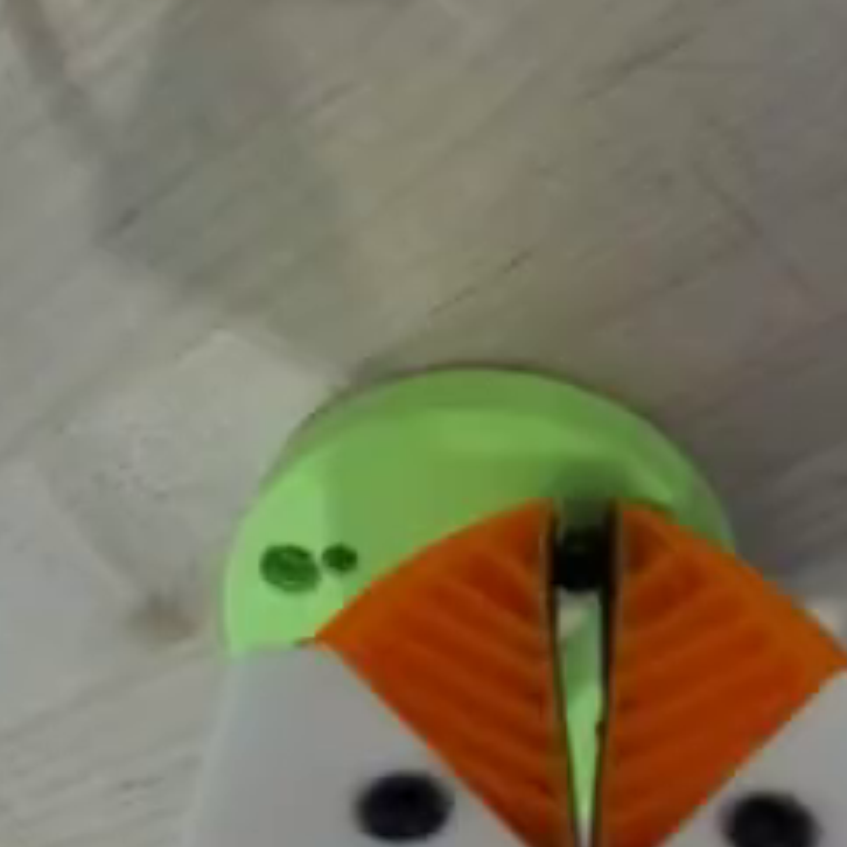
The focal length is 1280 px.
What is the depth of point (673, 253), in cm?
20.0
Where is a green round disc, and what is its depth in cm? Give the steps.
Location: (442, 446)
Endpoints: (234, 536), (668, 437)
Apparent span = sqrt((668 - 234)^2 + (536 - 437)^2) = 445 px
Real span ≈ 7.2 cm
Depth = focal length * real span / apparent span = 1280 * 7.2 / 445 = 20.7 cm
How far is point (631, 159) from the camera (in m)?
0.192
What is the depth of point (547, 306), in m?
0.205
